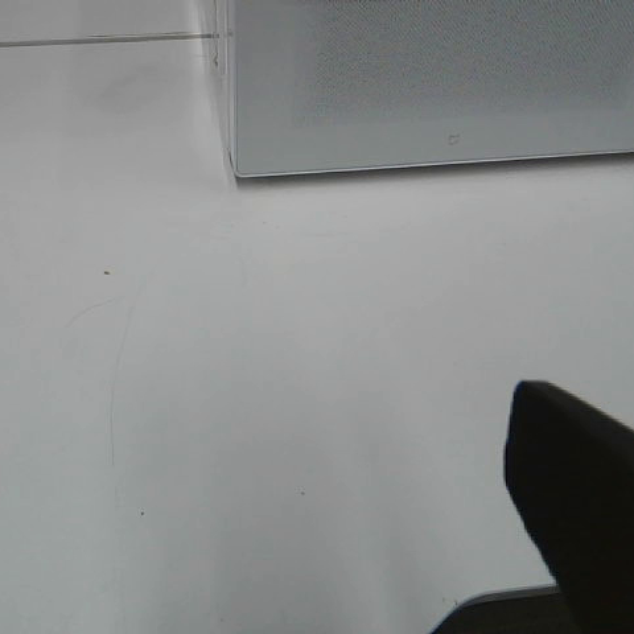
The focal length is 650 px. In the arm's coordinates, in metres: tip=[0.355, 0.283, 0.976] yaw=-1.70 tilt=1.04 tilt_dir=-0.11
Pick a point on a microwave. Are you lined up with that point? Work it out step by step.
Microwave: pixel (437, 79)
Where the gripper would land, going straight down: below the picture
Offset right in the picture ≈ 0.135 m
Offset up in the picture ≈ 0.365 m
Picture right, in the arm's axes = (cos(yaw), sin(yaw)) = (cos(-1.70), sin(-1.70)) = (-0.129, -0.992)
Picture up, in the arm's axes = (-sin(yaw), cos(yaw)) = (0.992, -0.129)
Move = offset right · picture right + offset up · picture up = 0.135 · (-0.129, -0.992) + 0.365 · (0.992, -0.129) = (0.345, -0.181) m
New position = tip + move = (0.355, 0.283) + (0.345, -0.181) = (0.700, 0.102) m
Length of the move = √(0.345² + (-0.181)²) = 0.390 m
Lined up (within 0.02 m)? 0.390 ≥ 0.02, so no
